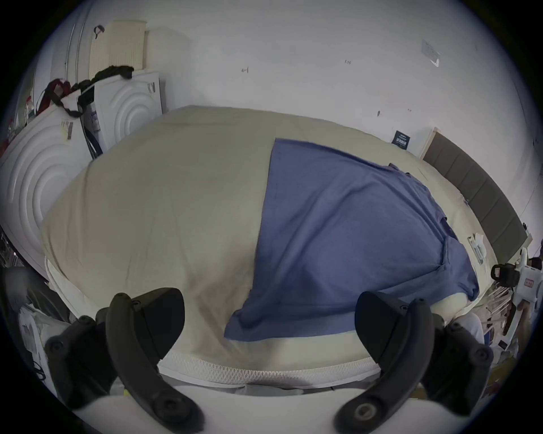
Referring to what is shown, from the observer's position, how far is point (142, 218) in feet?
0.725

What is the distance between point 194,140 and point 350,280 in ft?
1.758

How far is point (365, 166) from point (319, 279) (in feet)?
1.334

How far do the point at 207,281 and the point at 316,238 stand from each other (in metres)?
0.169

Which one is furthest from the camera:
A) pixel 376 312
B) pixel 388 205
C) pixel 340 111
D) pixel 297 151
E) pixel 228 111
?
pixel 340 111

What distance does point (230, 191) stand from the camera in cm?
28.6

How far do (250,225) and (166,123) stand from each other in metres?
0.703

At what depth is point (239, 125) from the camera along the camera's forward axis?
1.796ft

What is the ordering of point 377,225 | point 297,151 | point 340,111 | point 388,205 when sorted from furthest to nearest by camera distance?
point 340,111 > point 297,151 > point 388,205 > point 377,225

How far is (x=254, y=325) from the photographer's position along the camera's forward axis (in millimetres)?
151

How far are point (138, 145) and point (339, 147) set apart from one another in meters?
0.735

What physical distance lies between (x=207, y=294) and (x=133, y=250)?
14.1cm

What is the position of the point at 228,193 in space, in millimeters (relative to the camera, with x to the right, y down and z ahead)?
(-79, -45, 283)

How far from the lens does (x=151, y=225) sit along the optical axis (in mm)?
216

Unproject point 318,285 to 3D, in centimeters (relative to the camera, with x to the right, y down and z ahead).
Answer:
(6.1, 8.9, 19.3)

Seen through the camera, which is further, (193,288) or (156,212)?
(156,212)

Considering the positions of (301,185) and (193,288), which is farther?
(301,185)

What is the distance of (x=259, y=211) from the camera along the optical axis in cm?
26.4

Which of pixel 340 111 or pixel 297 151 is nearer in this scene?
pixel 297 151

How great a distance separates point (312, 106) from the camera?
2.922 feet

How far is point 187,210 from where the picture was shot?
246mm

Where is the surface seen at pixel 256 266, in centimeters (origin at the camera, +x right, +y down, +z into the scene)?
(-2.0, 6.3, 20.1)

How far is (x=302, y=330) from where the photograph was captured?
0.154 meters
